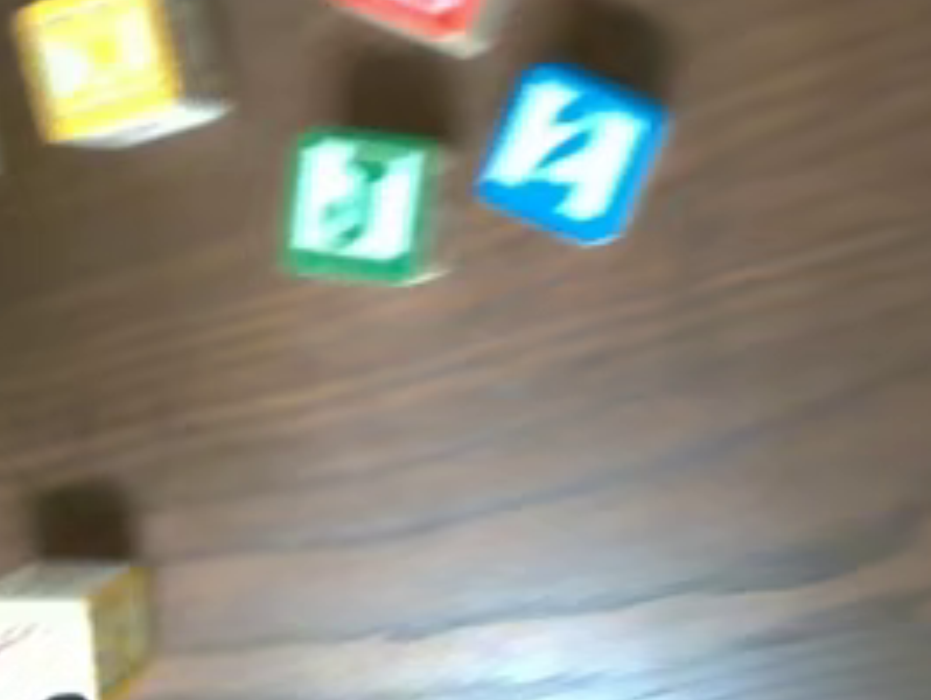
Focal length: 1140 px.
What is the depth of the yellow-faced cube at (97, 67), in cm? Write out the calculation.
Physical size ≈ 4.1 cm
Endpoints: (28, 86), (207, 37)
Apparent size = √((207 - 28)² + (86 - 37)²) = 186 px
Depth = focal length · physical size / apparent size = 1140 · 4.1 / 186 = 25.1 cm
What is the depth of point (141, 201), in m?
0.283
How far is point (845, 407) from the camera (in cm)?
26.3
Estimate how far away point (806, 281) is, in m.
0.261
